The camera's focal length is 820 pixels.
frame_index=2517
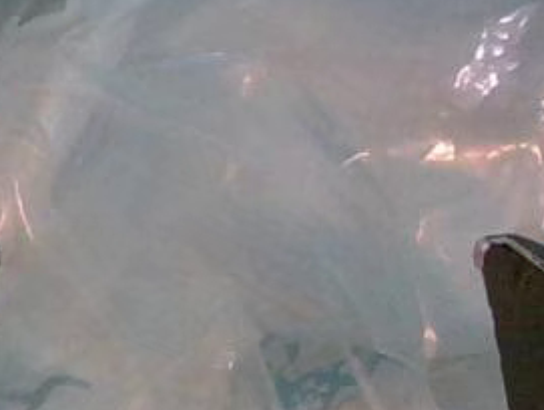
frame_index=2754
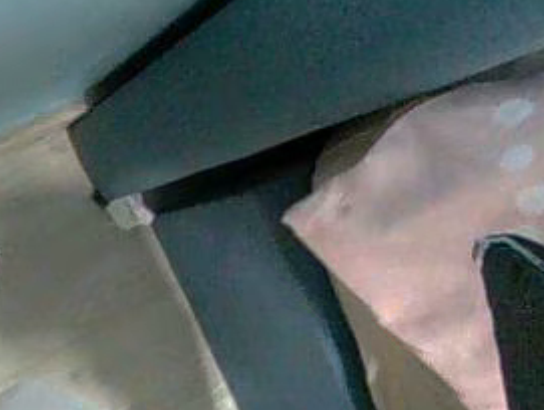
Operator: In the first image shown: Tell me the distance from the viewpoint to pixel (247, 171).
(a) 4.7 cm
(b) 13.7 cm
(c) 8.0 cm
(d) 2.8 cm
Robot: (b) 13.7 cm
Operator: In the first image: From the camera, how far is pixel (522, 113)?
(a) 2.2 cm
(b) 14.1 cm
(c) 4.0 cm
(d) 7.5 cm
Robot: (b) 14.1 cm
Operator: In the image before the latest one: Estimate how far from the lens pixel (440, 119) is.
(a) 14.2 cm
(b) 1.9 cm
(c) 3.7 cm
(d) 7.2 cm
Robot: (a) 14.2 cm
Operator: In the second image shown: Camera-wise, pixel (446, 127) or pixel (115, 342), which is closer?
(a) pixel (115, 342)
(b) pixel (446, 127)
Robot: (b) pixel (446, 127)
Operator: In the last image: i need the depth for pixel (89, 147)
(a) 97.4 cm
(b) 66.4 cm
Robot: (b) 66.4 cm
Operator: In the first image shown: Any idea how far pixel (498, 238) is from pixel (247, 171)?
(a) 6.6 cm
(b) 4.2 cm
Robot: (b) 4.2 cm
